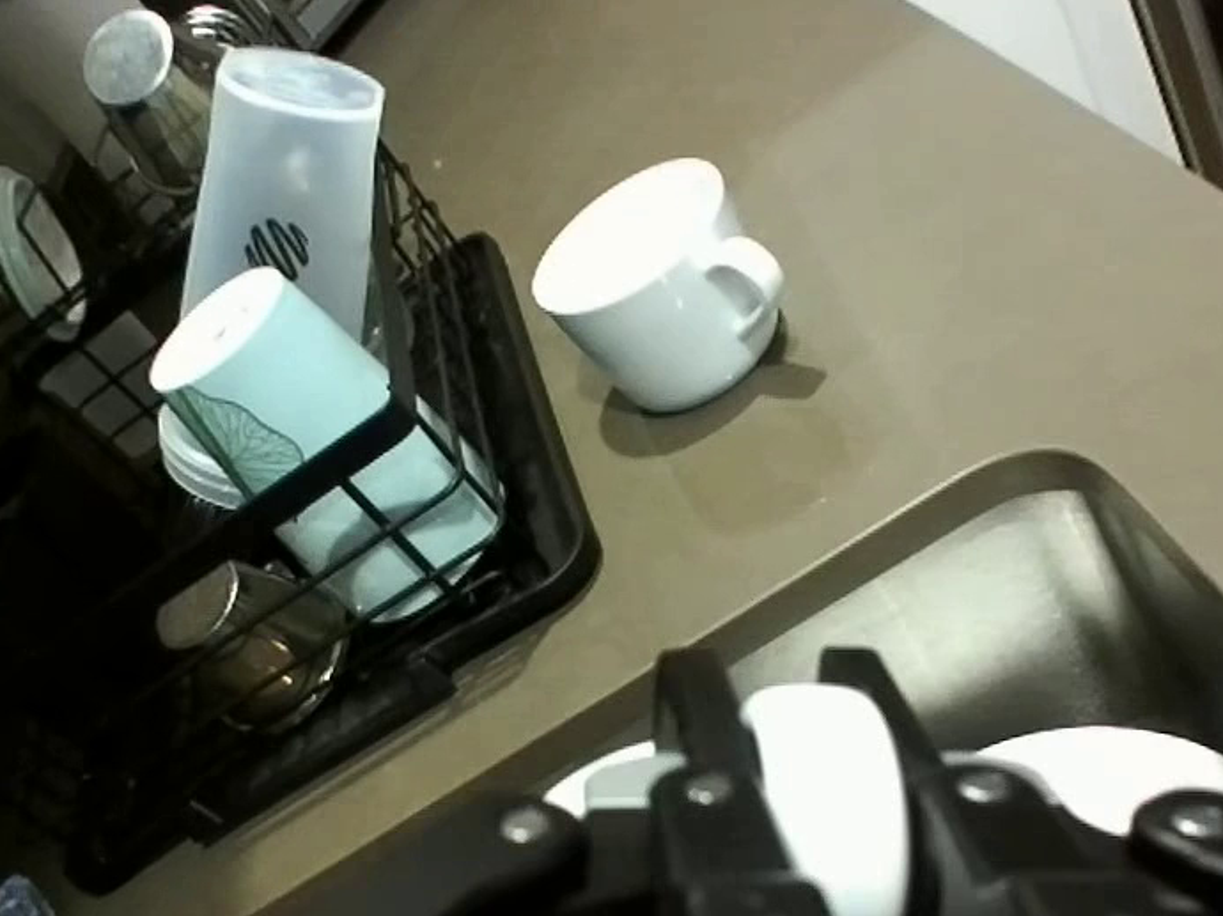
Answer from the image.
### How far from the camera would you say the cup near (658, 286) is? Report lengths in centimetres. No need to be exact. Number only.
51

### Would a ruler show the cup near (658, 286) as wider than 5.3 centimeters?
yep

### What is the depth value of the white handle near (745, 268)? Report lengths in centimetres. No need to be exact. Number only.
51

